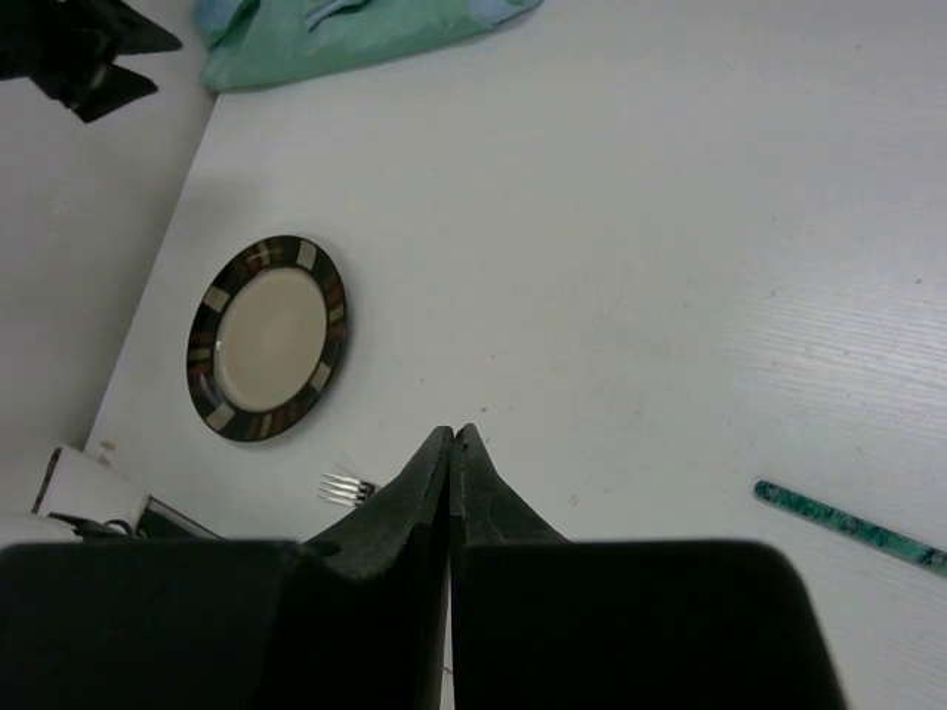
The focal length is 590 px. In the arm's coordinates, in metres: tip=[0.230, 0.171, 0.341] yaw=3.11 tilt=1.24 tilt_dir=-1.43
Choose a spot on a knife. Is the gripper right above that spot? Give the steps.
Knife: at (851, 521)
Spot straight below the gripper: (669, 510)
Gap right in the picture ~ 0.111 m
Gap up in the picture ~ -0.011 m
Picture right, in the arm's axes = (cos(yaw), sin(yaw)) = (cos(3.11), sin(3.11)) = (-1.000, 0.032)
Picture up, in the arm's axes = (-sin(yaw), cos(yaw)) = (-0.032, -1.000)
Move = gap right * picture right + gap up * picture up = 0.111 * (-1.000, 0.032) + (-0.011) * (-0.032, -1.000) = (-0.111, 0.015) m
New position = tip + move = (0.230, 0.171) + (-0.111, 0.015) = (0.119, 0.186) m
Distance to move = sqrt((-0.111)**2 + 0.015**2) = 0.112 m
Lined up (within 0.02 m)? 0.112 >= 0.02, so no
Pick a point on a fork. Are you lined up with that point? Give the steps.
Fork: at (344, 485)
Spot straight below the gripper: (669, 510)
Gap right in the picture ~ -0.288 m
Gap up in the picture ~ 0.034 m
Picture right, in the arm's axes = (cos(yaw), sin(yaw)) = (cos(3.11), sin(3.11)) = (-1.000, 0.032)
Picture up, in the arm's axes = (-sin(yaw), cos(yaw)) = (-0.032, -1.000)
Move = gap right * picture right + gap up * picture up = -0.288 * (-1.000, 0.032) + 0.034 * (-0.032, -1.000) = (0.287, -0.043) m
New position = tip + move = (0.230, 0.171) + (0.287, -0.043) = (0.517, 0.128) m
Distance to move = sqrt(0.287**2 + (-0.043)**2) = 0.290 m
Lined up (within 0.02 m)? 0.290 >= 0.02, so no
